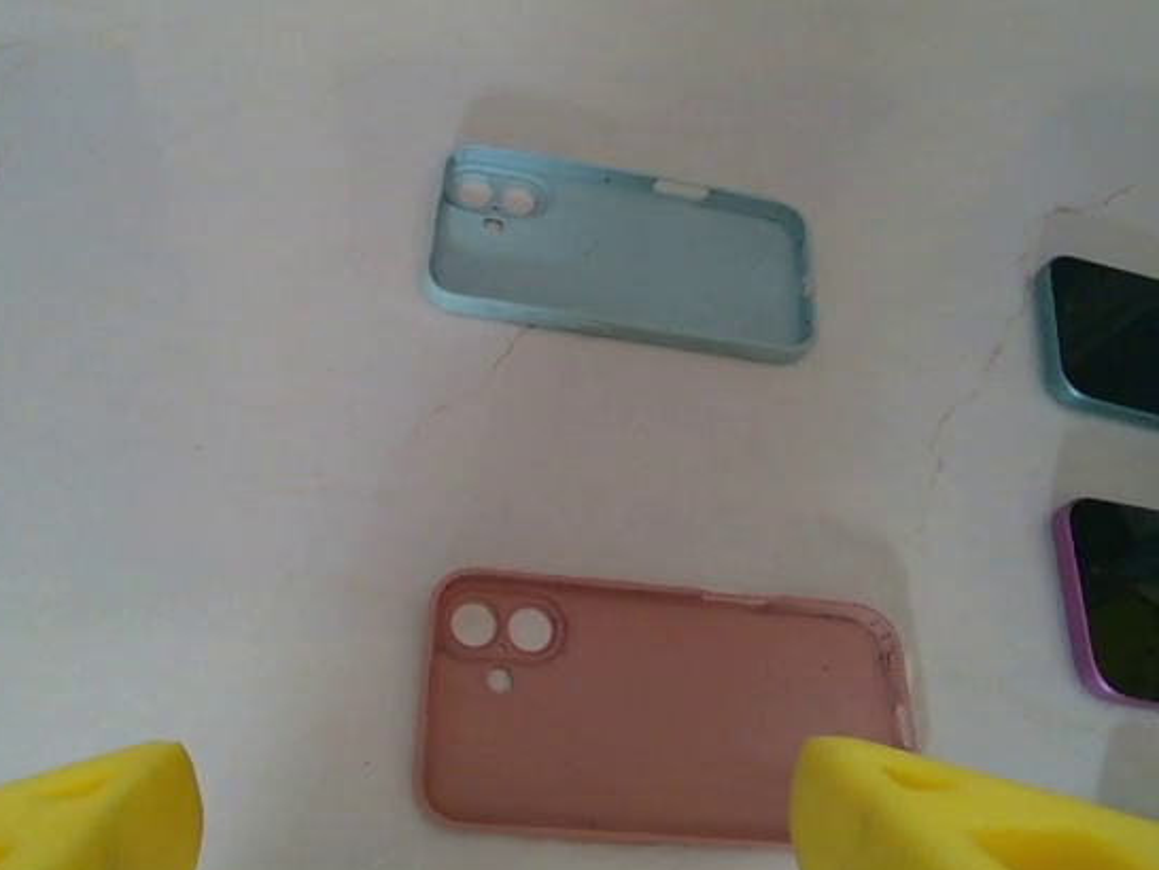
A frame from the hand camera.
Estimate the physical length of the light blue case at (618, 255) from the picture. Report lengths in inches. About 5.9 inches, I think.
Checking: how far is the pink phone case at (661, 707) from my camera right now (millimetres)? 251 millimetres from the camera.
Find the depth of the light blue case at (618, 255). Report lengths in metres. 0.324 metres, roughly.
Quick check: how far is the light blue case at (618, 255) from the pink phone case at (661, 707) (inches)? I get 6.7 inches.
